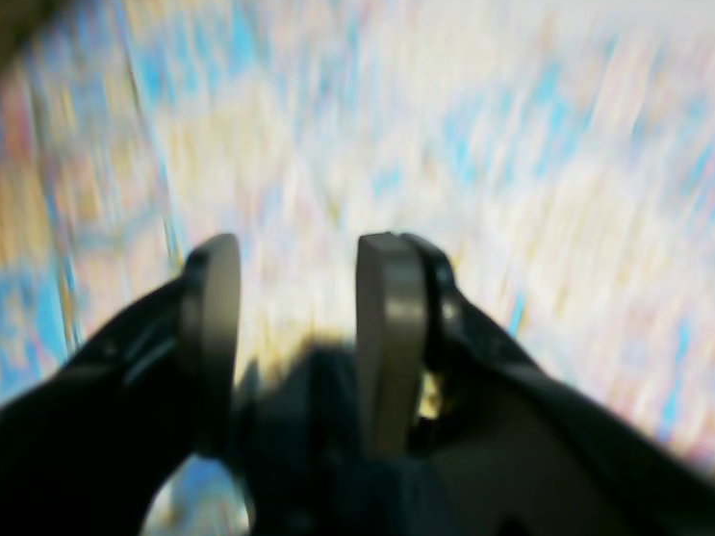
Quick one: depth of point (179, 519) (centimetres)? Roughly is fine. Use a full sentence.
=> Relative to the camera, point (179, 519) sits at a depth of 25 centimetres.
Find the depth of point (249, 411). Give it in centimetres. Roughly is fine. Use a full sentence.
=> The estimated depth of point (249, 411) from the camera is 27 centimetres.
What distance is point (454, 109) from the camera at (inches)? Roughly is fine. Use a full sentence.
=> From the lens, point (454, 109) is about 15 inches away.
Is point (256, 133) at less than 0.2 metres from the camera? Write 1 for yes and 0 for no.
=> 0
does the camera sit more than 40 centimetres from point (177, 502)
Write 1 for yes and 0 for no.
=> 0
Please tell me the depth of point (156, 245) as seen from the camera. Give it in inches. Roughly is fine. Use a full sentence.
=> Seen from the camera, point (156, 245) lies at a depth of 13 inches.
